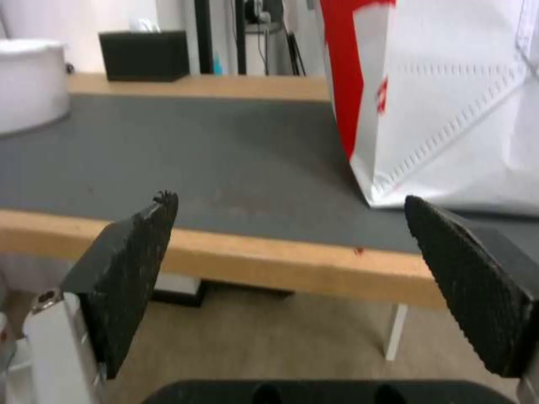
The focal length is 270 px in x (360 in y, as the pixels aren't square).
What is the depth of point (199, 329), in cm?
114.8
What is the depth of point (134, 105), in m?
0.579
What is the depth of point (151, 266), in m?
0.101
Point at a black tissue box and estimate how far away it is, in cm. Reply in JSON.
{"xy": [135, 56], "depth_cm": 74.7}
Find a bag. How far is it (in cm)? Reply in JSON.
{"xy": [433, 79], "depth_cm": 23.2}
